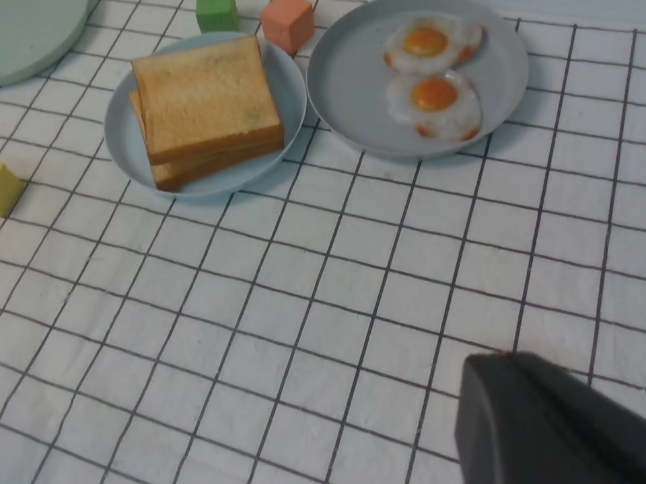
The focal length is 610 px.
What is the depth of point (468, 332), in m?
0.431
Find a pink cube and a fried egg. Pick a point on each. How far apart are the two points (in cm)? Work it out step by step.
Pink cube: pixel (287, 35), depth ~ 57.7 cm
Fried egg: pixel (431, 44), depth ~ 55.3 cm
Difference in the image plane ~ 12.9 cm
Depth difference = 57.7 - 55.3 = 2.4 cm
Total distance = sqrt(difference in the image plane**2 + depth difference**2) = sqrt(12.9**2 + 2.4**2) = 13.1 cm
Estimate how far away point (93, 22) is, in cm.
68.6
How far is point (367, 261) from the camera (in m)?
0.475
